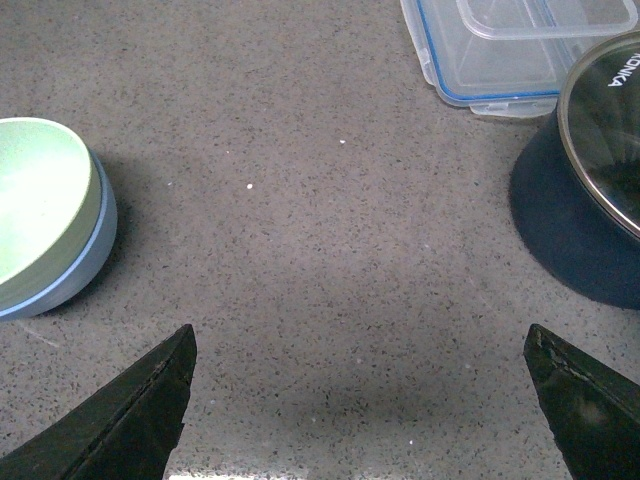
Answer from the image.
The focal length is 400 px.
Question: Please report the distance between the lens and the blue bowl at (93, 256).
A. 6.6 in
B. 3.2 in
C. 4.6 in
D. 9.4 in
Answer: D.

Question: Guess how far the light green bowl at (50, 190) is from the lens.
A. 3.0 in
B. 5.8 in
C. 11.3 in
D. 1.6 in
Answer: C.

